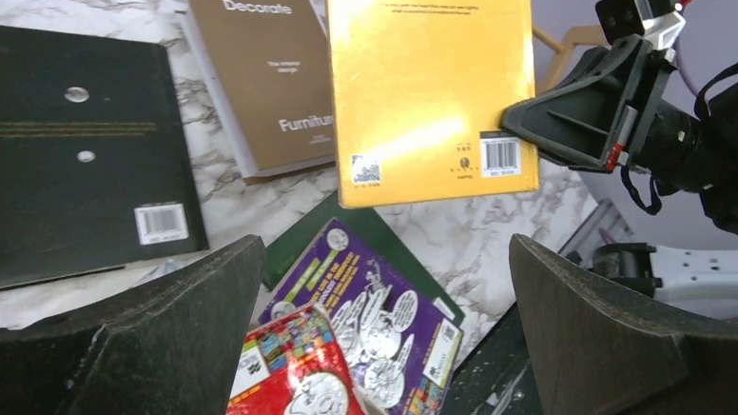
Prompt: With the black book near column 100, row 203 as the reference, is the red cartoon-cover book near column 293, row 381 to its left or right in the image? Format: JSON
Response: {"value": "right"}

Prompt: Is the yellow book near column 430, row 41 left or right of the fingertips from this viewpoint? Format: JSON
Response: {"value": "right"}

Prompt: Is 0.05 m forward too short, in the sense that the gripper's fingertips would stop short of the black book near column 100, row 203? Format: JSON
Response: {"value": true}

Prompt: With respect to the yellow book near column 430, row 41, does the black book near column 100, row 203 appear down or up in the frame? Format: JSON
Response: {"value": "down"}

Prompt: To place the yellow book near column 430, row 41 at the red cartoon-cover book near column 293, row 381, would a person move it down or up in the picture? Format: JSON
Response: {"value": "down"}

